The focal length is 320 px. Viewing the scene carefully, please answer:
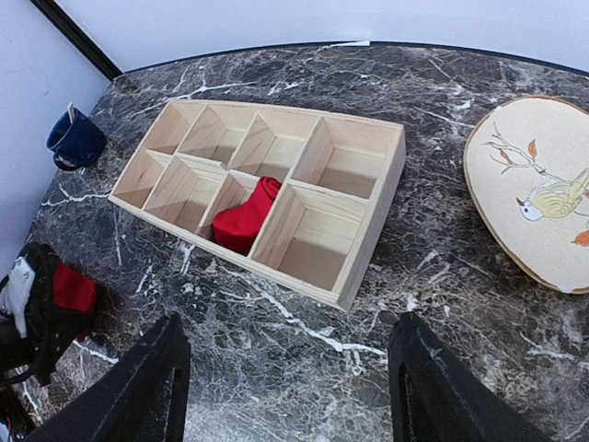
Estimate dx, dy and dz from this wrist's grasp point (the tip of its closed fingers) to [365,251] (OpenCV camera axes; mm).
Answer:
(62, -6, 162)

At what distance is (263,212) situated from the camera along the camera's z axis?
11.18 inches

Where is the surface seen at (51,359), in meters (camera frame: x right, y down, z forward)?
(-0.245, 0.145, 0.247)

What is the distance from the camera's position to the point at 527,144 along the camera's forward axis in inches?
9.51

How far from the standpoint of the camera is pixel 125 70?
0.666 m

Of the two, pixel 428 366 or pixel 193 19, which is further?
pixel 193 19

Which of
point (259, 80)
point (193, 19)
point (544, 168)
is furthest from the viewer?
point (193, 19)

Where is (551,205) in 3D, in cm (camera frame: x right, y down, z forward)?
(23.9, -1.4, 21.3)

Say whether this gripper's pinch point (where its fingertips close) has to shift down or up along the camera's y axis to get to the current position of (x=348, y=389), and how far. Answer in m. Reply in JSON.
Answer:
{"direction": "down", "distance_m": 0.108}

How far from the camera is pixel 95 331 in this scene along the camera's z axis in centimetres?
34.6

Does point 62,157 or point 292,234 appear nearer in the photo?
point 292,234

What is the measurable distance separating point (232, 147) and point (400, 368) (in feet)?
1.114

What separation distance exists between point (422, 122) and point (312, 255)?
18.5 cm

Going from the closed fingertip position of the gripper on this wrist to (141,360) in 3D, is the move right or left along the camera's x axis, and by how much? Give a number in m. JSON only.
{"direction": "left", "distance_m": 0.033}

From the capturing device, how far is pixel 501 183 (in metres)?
0.239

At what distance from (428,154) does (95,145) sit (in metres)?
0.533

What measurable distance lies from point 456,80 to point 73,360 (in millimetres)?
616

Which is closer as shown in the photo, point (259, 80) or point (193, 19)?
point (259, 80)

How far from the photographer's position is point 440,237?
0.833 feet

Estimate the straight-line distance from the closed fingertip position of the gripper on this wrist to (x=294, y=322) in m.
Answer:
0.198

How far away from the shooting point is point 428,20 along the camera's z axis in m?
0.334

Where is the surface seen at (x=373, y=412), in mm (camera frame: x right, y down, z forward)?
(71, 153, 216)

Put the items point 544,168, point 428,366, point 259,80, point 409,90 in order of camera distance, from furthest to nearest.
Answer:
point 259,80 → point 409,90 → point 544,168 → point 428,366

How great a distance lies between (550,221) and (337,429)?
256 mm

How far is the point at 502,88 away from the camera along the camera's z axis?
284mm

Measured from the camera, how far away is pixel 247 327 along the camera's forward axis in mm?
283

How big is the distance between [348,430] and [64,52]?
87.7 cm
